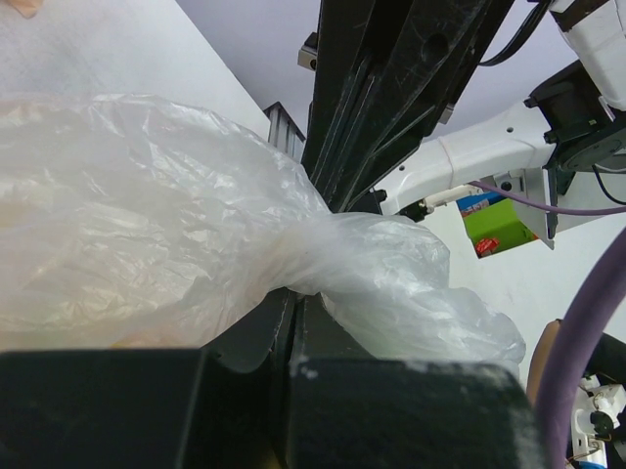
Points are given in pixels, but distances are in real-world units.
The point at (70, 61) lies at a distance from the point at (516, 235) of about 278.3 cm.
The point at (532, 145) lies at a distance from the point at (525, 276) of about 234.9 cm.
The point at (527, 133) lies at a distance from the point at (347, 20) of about 35.2 cm.
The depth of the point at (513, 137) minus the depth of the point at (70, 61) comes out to 8.8 cm.
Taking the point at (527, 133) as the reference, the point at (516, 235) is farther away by 218.8 cm.
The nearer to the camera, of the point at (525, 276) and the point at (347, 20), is the point at (347, 20).
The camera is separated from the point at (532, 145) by 40.2 cm.
